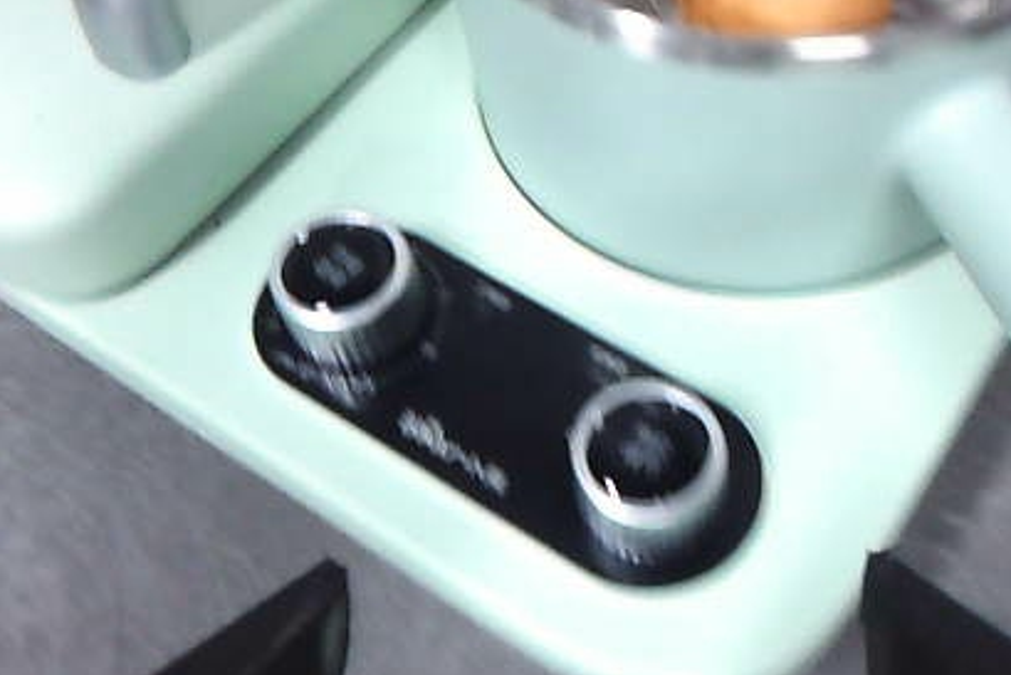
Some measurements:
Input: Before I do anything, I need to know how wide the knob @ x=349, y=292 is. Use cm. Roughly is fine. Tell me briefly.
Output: To grasp the knob @ x=349, y=292, the gripper must open about 3 centimeters.
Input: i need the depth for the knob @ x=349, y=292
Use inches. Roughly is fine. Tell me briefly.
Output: The camera sees the knob @ x=349, y=292 at a depth of 10 inches.
